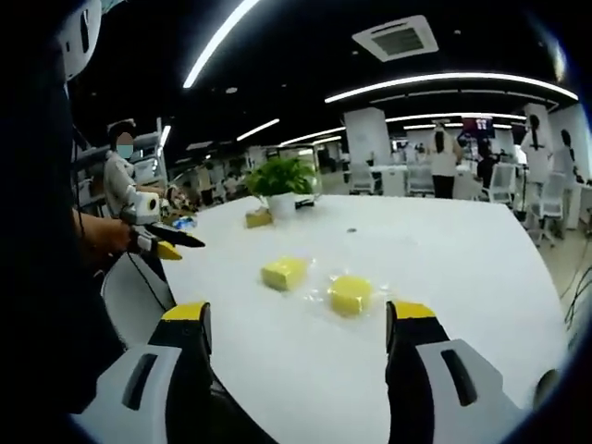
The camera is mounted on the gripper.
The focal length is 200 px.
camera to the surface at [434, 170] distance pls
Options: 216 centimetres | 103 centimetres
216 centimetres
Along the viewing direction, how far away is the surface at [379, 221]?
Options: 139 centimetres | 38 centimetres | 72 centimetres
72 centimetres
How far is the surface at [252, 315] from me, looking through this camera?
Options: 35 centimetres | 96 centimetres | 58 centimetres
35 centimetres
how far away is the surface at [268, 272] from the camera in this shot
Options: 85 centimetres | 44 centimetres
44 centimetres
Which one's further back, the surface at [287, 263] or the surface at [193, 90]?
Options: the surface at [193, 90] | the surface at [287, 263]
the surface at [193, 90]
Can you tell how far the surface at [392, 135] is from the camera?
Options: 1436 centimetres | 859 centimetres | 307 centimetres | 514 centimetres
514 centimetres
